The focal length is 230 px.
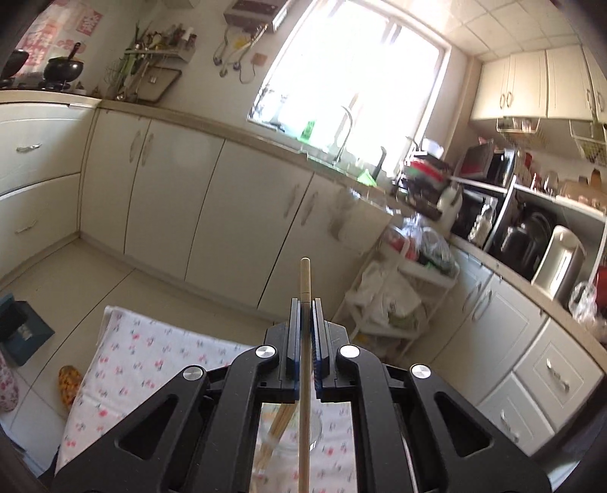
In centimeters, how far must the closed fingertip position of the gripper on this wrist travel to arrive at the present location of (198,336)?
32.6

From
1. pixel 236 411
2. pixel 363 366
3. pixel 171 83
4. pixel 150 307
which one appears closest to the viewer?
pixel 236 411

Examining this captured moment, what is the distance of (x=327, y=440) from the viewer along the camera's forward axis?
0.880ft

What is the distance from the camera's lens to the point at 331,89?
1284mm

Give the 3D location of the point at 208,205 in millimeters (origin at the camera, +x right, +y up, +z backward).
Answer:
(-380, 169, -893)

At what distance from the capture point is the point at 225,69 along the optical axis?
1.100m

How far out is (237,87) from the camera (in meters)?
1.162

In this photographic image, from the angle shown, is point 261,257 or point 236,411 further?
point 261,257

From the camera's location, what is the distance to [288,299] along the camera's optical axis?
1.069 m

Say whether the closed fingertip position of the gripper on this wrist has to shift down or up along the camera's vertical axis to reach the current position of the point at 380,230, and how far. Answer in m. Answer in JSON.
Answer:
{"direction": "up", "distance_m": 0.095}

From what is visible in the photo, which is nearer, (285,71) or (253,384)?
(253,384)

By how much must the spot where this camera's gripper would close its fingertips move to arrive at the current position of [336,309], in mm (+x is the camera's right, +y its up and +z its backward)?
(165, -265, -955)

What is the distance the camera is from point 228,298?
105.5 cm

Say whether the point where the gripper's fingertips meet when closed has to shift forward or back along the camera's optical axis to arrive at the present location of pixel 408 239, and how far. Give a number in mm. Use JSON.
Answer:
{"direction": "forward", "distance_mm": 632}

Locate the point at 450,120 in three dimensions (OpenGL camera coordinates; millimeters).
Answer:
(1100, 940, -1289)

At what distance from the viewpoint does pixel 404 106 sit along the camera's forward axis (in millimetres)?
1350

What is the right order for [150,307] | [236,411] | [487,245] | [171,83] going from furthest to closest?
[171,83], [487,245], [150,307], [236,411]

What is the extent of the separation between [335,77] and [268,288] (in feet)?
4.553

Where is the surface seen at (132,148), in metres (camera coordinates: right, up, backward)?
(-0.744, 0.430, -0.762)

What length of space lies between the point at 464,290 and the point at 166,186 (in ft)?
4.414

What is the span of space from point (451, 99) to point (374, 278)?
5.061 ft

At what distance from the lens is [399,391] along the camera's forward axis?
61 millimetres

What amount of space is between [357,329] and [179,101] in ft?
5.323

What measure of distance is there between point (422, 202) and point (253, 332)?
3.270ft

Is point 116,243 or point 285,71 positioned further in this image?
point 285,71

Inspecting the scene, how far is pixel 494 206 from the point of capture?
89.8 cm

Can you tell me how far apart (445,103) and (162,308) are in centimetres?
217.8
